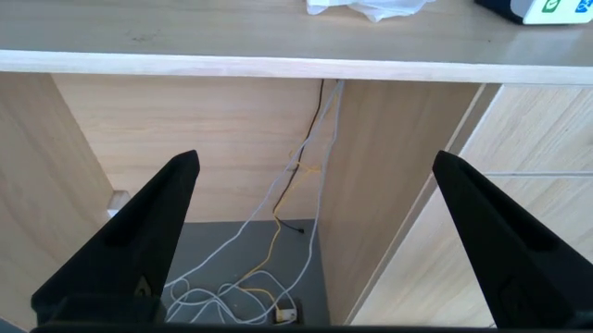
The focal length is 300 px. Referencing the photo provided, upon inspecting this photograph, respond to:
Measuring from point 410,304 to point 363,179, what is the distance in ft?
1.059

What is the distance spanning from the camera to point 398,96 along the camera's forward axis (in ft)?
1.702

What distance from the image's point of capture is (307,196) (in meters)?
1.169

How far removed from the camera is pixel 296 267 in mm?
1143

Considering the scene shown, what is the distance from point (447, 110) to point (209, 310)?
38.36 inches

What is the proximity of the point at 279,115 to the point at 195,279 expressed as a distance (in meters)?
0.659

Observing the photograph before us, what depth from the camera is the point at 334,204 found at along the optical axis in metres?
0.960

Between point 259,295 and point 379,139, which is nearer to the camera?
point 379,139

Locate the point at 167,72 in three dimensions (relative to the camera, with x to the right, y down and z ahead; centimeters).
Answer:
(-11.7, -9.3, 27.3)

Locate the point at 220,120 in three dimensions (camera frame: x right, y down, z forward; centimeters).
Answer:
(-22.9, -16.3, 89.4)

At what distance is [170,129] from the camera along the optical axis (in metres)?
0.905

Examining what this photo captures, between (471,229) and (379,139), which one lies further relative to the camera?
(379,139)

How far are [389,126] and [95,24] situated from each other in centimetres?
44.4

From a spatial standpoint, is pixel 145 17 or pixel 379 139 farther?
pixel 379 139

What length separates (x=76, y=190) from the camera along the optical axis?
0.862 m

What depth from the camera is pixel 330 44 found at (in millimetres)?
297

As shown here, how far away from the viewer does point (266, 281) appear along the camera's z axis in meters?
1.107
